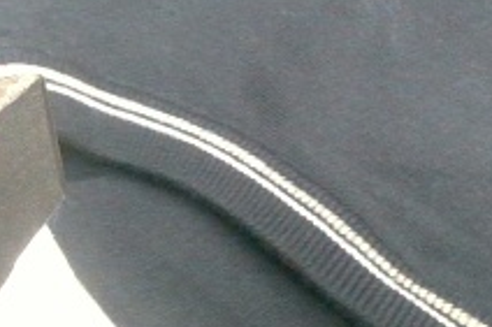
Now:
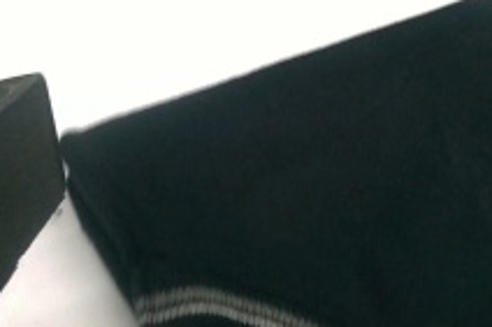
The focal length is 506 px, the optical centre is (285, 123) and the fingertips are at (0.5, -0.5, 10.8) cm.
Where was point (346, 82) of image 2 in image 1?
out of view
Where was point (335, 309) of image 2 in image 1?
[212, 110]
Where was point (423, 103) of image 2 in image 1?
out of view
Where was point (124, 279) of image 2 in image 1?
out of view
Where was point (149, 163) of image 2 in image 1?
out of view
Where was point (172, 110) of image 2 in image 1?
out of view
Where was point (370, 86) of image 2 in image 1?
out of view
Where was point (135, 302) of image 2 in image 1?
out of view
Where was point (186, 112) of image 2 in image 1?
out of view
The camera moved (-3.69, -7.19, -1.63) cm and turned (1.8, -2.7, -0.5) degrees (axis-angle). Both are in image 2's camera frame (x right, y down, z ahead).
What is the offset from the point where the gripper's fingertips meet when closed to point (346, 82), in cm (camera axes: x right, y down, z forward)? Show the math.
Same point in image 1: out of view, so can't triangulate
Depth ≈ 28.1 cm
Right of the camera = (x − centre x) × depth / focal length = (346 − 285) × 28.1 / 506 = 3.4 cm
Down from the camera = (y − centre y) × depth / focal length = (82 − 123) × 28.1 / 506 = -2.3 cm
Offset = (right, down, depth) − fingertips = (3.4, -2.3, 28.1) − (0.5, -0.5, 10.8) = (2.9, -1.8, 17.3) cm
Is that point where the fingertips would close? no
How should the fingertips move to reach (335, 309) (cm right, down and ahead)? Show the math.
Same point in image 1: (212, 110)
Lens distortion: small
With the camera's turn undone = (212, 110) rotated by (-1.8, 2.7, 0.5) degrees = (236, 125)
Parallax in y = 125 − 309 = -184 px
Pixels from centre = 125 − 123 = 2 px
Depth = (focal length × move down − pixels from centre × move ahead) / parallax = (506 × (-7.19) − 2 × (-1.63)) / (-184) = (-3638.14 − (-3.26)) / (-184) = -3634.88 / (-184) = 19.8 cm
Right of the camera = (x − centre x) × depth / focal length = (335 − 285) × 19.8 / 506 = 2.0 cm
Down from the camera = (y − centre y) × depth / focal length = (309 − 123) × 19.8 / 506 = 7.3 cm
Offset = (right, down, depth) − fingertips = (2.0, 7.3, 19.8) − (0.5, -0.5, 10.8) = (1.5, 7.8, 9.0) cm
Is that point where the fingertips would close? no
